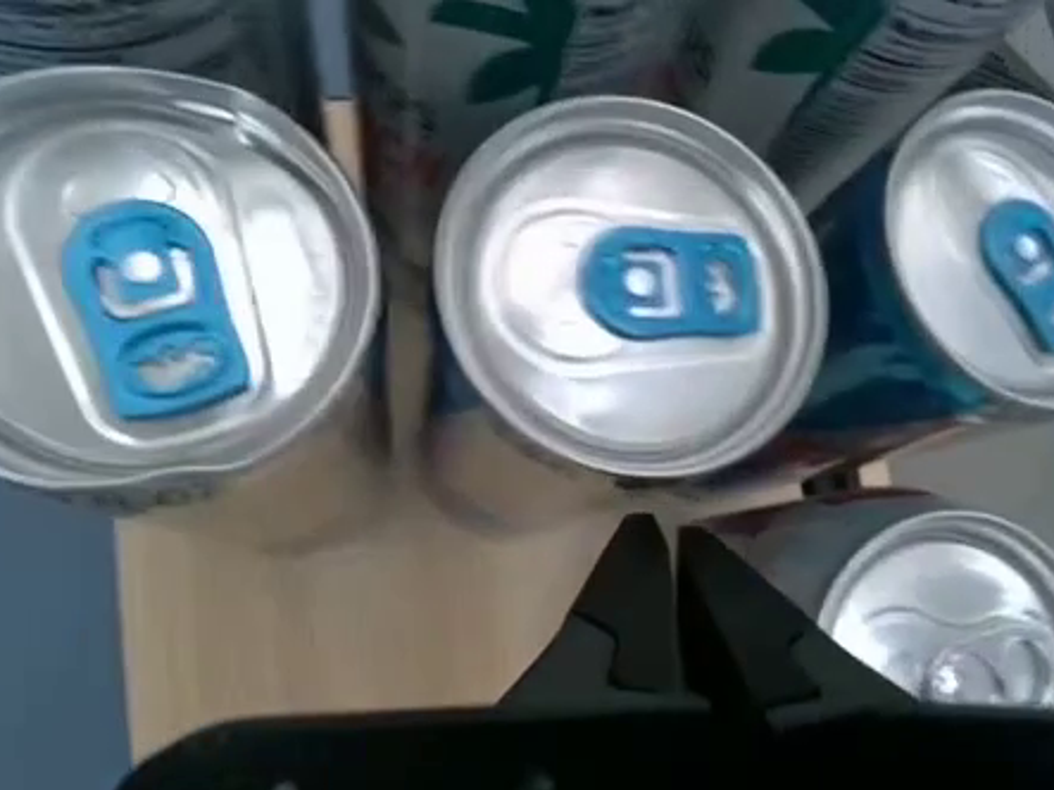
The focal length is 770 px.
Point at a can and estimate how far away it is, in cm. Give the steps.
Location: (110, 258)
Endpoints: (83, 503), (178, 75)
Span in pixels = sqrt((178 - 83)**2 + (503 - 75)**2) = 438 px
Physical span ~ 5.1 cm
Depth = focal length * physical span / span in pixels = 770 * 5.1 / 438 = 9.0 cm
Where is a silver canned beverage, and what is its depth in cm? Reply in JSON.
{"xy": [931, 584], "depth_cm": 12.9}
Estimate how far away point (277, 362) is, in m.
0.087
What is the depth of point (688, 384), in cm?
10.0
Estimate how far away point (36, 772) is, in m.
0.227
